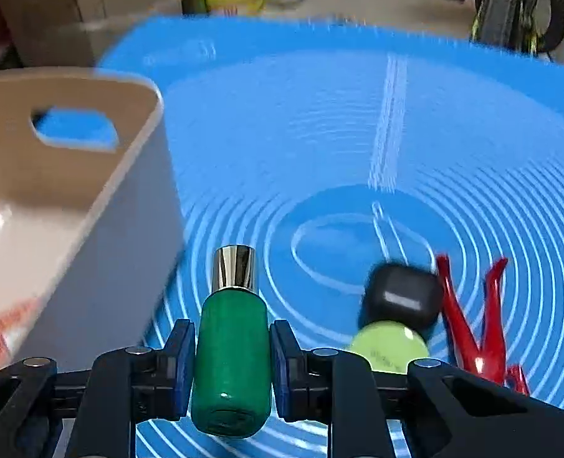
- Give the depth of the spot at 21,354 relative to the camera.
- about 5.6in
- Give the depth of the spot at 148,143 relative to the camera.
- about 8.5in
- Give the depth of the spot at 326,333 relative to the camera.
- about 10.6in
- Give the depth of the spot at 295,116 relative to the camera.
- about 16.1in
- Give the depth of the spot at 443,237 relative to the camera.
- about 12.3in
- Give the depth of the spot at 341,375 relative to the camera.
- about 3.5in
